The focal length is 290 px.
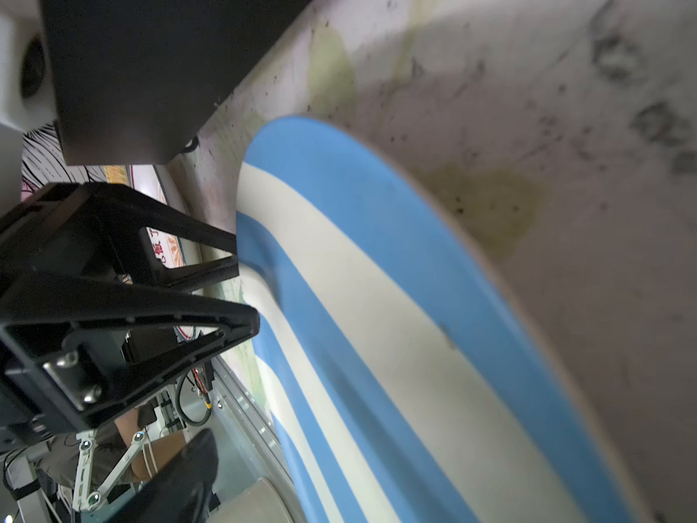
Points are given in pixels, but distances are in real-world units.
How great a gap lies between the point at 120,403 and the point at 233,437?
0.935 ft

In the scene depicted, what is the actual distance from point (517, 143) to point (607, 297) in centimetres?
3.6

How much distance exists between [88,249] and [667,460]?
0.21 meters

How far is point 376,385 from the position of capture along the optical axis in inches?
4.30

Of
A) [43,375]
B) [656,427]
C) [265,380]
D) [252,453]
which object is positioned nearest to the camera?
[656,427]

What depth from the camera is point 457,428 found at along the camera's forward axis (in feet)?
0.28

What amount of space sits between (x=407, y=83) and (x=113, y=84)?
0.09 m

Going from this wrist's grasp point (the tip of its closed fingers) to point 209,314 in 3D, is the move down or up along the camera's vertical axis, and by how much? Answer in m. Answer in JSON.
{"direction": "up", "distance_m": 0.035}

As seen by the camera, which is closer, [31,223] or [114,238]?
[31,223]

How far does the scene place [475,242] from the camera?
8.0 centimetres

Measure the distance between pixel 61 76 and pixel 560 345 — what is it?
0.14 metres

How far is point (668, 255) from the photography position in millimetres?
55

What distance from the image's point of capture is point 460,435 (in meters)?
0.09

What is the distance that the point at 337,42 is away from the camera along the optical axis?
10.0 centimetres

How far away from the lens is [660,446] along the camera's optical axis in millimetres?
61

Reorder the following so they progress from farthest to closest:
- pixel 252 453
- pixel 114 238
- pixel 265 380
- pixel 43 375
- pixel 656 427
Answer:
pixel 252 453 > pixel 265 380 > pixel 114 238 > pixel 43 375 > pixel 656 427

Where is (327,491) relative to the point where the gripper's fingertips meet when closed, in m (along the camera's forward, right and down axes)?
(0.070, -0.008, 0.068)

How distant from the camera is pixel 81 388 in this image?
0.346 ft

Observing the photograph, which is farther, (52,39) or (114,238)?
(114,238)

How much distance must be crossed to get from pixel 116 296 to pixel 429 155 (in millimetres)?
114

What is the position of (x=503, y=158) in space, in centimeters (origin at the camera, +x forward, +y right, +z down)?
(7.1, 3.6, -2.2)

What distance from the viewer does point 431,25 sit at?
3.03 inches

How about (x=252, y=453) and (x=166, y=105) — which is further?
(x=252, y=453)

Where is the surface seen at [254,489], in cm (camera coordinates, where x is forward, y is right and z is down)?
(27.9, -9.4, 21.3)

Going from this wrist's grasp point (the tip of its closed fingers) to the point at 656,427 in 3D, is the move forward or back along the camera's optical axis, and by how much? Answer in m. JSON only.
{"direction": "back", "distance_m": 0.031}

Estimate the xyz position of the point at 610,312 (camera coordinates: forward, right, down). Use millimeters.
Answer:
(63, 55, 10)

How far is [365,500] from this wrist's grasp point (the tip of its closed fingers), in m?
0.07
